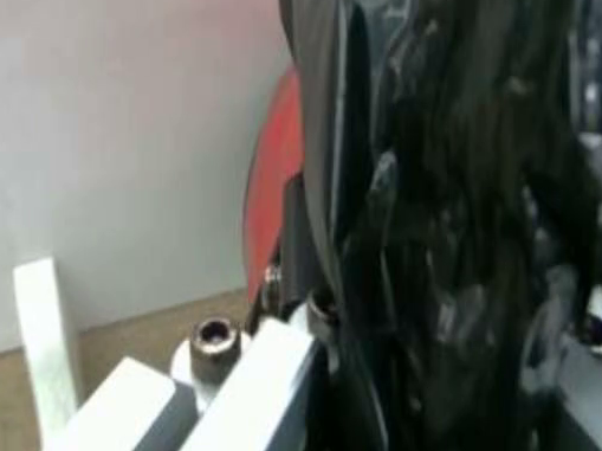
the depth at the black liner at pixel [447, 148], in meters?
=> Somewhere near 0.07 meters.
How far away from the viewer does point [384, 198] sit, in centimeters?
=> It's about 8 centimeters away.
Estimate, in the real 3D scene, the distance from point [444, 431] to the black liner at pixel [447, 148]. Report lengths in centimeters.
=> Around 3 centimeters, point to point.
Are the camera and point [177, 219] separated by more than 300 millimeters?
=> Yes
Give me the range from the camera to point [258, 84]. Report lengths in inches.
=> I'd say 13 inches.
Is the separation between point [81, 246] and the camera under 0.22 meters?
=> No
